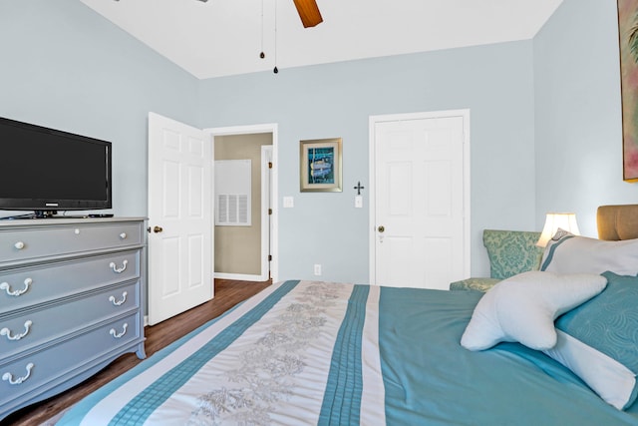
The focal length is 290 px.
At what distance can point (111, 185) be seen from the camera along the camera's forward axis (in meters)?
2.20

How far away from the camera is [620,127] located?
63.1 inches

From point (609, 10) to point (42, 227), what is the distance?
11.2 feet

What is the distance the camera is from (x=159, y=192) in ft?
9.38

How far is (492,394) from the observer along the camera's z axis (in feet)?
2.44

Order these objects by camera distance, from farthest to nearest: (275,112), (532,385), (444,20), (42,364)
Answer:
1. (275,112)
2. (444,20)
3. (42,364)
4. (532,385)

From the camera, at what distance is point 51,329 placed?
162 centimetres

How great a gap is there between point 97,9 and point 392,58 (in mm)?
2659

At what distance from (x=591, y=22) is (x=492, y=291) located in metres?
2.05

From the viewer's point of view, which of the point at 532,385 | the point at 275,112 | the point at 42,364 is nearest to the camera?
the point at 532,385

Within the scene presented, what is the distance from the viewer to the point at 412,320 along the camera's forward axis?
1261 millimetres

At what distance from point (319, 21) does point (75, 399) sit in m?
2.69

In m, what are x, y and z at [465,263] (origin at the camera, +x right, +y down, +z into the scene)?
(1.46, 0.51, 2.94)

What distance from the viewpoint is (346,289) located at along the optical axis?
5.82 feet

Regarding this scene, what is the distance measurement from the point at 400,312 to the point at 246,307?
2.41 feet

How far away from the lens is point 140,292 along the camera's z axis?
2195 mm

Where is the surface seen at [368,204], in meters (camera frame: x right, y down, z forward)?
(0.53, -0.10, 3.15)

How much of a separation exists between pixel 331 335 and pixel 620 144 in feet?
6.14

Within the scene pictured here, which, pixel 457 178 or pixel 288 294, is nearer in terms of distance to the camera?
pixel 288 294

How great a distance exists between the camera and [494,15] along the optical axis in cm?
247

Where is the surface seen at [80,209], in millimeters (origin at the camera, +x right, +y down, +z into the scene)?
(-1604, -27, 1976)

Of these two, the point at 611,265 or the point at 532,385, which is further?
the point at 611,265
